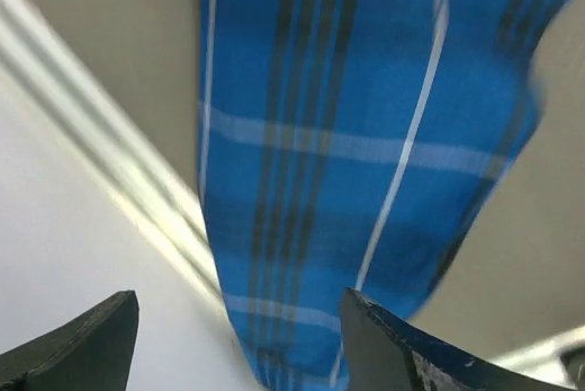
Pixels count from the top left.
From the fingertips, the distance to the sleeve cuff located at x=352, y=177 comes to 12 centimeters.
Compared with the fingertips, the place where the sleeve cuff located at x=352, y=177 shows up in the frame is higher.
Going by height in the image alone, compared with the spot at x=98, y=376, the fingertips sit higher.
